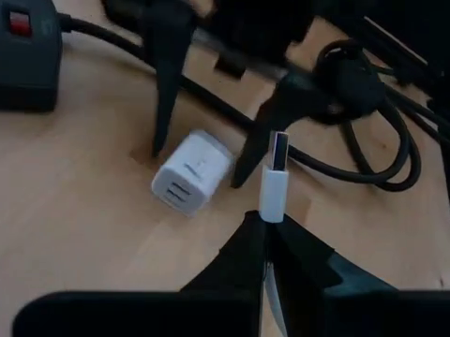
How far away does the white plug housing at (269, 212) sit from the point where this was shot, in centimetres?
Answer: I'd estimate 9.7 cm.
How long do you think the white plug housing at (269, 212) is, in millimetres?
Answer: That's around 16 mm.
